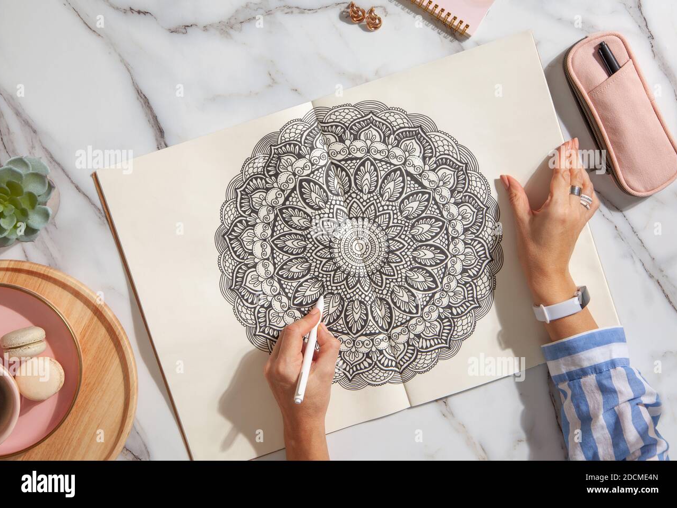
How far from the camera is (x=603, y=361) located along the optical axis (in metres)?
0.65

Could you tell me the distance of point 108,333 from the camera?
642mm

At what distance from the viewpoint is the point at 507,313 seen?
69 centimetres

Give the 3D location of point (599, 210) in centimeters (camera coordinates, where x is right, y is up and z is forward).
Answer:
(42, 7, 70)

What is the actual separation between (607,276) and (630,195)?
5.2 inches

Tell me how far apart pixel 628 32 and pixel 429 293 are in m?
0.52

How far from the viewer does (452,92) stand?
67cm

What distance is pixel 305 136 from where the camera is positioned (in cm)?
67

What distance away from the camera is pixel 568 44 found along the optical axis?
2.26ft

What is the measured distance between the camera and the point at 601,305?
0.69 metres

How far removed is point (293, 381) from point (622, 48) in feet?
2.33

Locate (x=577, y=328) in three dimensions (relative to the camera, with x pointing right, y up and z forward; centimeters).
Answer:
(36, -11, 66)

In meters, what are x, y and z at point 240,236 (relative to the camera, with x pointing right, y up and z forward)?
(-0.15, 0.03, 0.67)

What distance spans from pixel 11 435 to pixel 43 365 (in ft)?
0.41

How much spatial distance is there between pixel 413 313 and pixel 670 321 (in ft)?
1.41

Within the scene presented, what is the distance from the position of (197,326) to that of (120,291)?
13 cm

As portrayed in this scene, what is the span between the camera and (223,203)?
668mm

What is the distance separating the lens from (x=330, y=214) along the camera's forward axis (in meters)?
0.67
